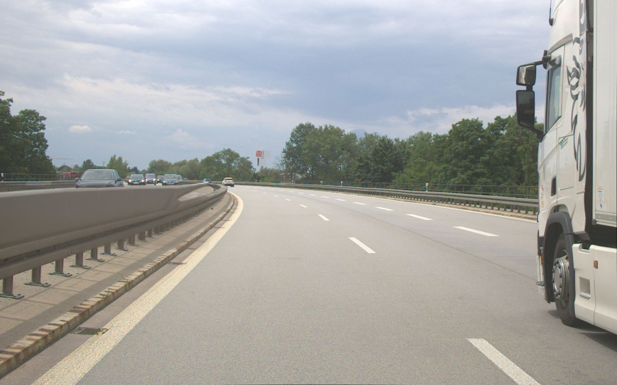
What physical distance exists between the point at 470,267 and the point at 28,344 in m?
10.6

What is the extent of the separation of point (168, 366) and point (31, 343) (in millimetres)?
1277

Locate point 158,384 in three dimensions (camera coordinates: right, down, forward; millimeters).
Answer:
(-1080, 1431, 8070)

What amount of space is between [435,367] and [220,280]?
755 cm

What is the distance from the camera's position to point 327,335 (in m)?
10.7

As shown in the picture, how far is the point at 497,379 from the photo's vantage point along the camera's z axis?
331 inches

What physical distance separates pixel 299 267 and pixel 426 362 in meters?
9.45

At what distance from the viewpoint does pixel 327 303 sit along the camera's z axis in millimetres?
13376

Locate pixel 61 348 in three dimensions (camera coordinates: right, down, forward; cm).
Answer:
(-217, 140, 974)

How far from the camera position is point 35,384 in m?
8.10

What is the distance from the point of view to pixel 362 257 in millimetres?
20852

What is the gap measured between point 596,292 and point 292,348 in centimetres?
295

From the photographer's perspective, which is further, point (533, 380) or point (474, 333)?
point (474, 333)

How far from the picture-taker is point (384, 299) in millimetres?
13737

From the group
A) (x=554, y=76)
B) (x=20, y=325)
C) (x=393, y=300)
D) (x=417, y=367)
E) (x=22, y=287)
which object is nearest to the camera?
(x=417, y=367)

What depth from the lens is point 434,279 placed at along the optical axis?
16403 mm

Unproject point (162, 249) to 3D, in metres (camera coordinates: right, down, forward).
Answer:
(-2.72, 1.14, 20.77)

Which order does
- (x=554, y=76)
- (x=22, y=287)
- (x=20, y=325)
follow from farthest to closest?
1. (x=22, y=287)
2. (x=554, y=76)
3. (x=20, y=325)

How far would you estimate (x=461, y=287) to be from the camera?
15165 millimetres

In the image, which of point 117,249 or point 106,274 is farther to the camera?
point 117,249

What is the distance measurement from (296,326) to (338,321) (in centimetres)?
54

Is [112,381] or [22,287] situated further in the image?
[22,287]

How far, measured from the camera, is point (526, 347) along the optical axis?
32.5ft
